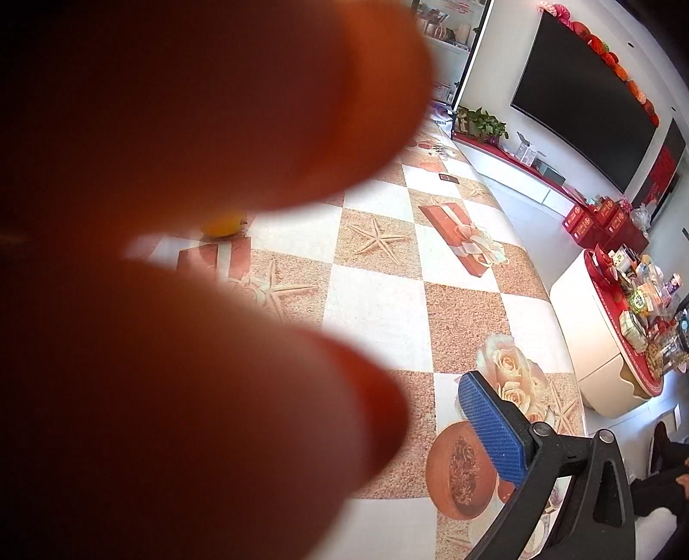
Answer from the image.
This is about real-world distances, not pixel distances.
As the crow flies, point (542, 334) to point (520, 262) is 8 centimetres.
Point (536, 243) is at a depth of 138 centimetres.
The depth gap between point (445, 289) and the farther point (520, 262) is 3 centimetres.
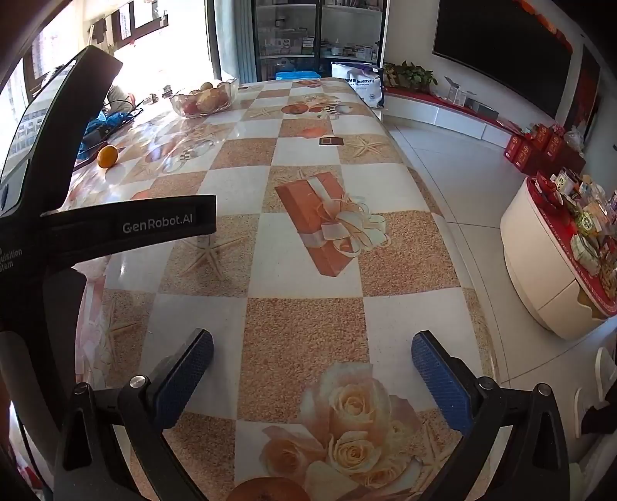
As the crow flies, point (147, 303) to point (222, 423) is 8 centimetres.
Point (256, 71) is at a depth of 122 centimetres.
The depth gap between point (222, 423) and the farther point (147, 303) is 3 centimetres.
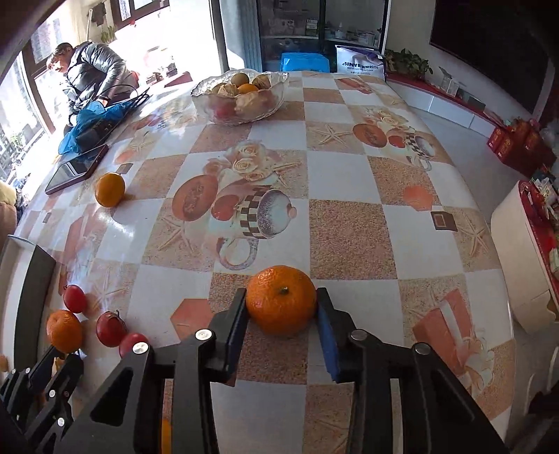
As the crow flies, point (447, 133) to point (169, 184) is 197 centimetres.
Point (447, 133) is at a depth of 122 centimetres.
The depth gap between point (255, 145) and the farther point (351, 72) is 84 centimetres.
